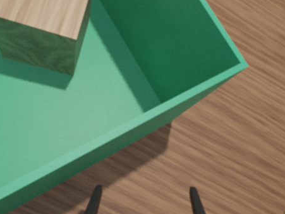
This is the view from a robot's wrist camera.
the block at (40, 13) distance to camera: 4.3 inches
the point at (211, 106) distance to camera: 6.5 inches
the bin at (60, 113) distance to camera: 5.3 inches
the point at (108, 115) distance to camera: 5.6 inches
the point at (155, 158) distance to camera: 5.7 inches
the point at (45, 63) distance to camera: 5.3 inches
